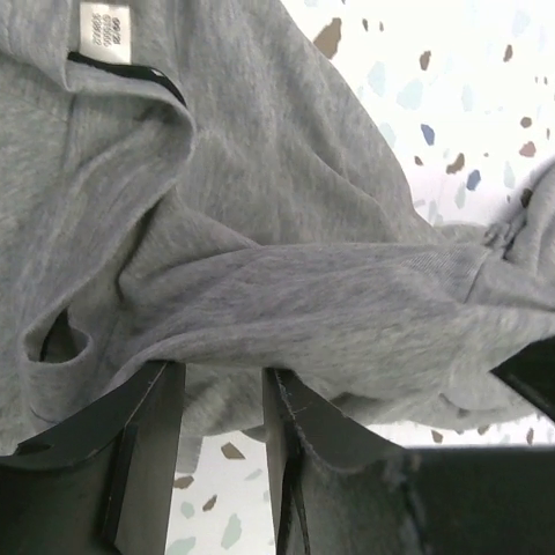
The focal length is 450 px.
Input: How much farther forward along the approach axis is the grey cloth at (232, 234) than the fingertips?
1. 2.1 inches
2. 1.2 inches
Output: 1
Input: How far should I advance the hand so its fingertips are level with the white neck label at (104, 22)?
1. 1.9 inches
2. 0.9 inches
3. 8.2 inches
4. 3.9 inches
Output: 4
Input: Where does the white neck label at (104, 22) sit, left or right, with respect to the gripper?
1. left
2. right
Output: 1
